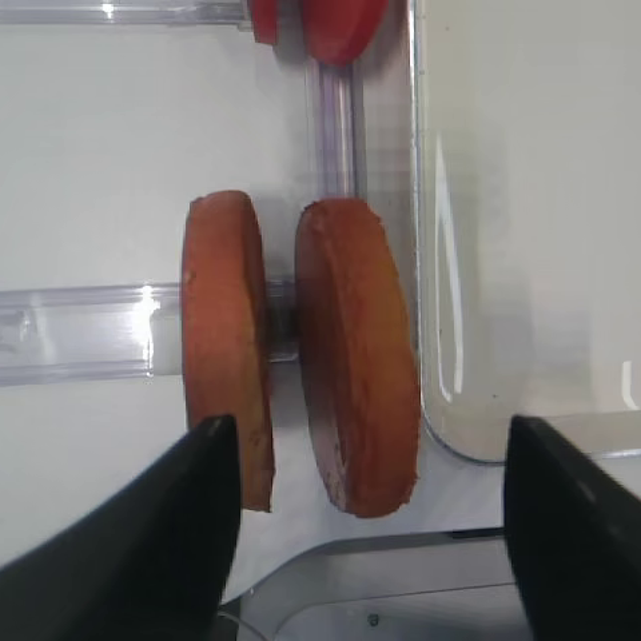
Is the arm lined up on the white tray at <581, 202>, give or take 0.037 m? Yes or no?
No.

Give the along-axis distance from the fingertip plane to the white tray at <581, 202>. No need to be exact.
15 cm.

